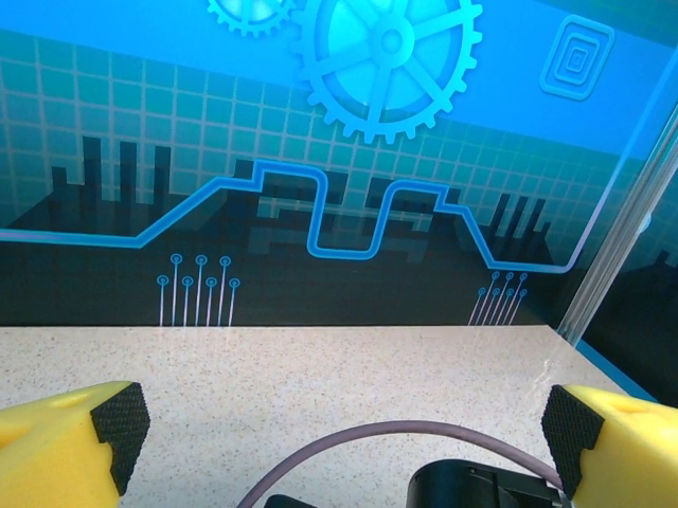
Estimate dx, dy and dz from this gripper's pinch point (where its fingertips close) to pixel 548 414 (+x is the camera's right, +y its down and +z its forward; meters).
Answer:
(0.047, 0.003, 0.001)

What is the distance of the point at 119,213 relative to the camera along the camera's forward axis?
580 mm

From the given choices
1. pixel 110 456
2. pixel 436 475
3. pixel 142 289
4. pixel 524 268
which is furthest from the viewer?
pixel 524 268

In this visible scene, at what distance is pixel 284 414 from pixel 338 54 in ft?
1.650

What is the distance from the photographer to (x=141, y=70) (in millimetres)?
511

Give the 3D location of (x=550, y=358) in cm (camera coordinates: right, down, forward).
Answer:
(43.2, 21.4, 83.7)

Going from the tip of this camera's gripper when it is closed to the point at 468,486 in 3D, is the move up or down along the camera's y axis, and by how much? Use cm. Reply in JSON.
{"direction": "down", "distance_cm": 7.9}

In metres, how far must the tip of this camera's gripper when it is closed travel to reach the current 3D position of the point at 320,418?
0.518

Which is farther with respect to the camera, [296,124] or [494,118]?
[494,118]

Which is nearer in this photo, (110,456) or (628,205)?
(110,456)

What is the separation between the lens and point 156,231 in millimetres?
607

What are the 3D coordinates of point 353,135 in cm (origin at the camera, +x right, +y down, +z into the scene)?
(2.2, -17.9, 62.8)

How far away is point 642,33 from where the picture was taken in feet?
2.236

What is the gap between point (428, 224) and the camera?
29.17 inches

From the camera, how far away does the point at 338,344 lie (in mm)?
731

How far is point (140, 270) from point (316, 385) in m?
0.321

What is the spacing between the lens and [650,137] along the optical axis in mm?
789

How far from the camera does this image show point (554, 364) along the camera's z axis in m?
0.819

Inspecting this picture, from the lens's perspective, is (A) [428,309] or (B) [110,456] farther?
(A) [428,309]

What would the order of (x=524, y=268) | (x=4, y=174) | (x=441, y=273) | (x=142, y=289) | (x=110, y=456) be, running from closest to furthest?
1. (x=110, y=456)
2. (x=4, y=174)
3. (x=142, y=289)
4. (x=441, y=273)
5. (x=524, y=268)

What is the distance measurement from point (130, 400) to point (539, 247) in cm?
88.3

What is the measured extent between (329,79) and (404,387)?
1.591 feet

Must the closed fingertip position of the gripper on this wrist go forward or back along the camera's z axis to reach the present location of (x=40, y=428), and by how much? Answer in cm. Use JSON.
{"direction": "back", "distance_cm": 2.2}

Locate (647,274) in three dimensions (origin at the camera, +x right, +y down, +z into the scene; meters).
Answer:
(0.624, 0.043, 0.824)

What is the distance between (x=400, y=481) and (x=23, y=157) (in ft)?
2.053

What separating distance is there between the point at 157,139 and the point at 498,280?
0.682 metres

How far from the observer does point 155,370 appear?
586 millimetres
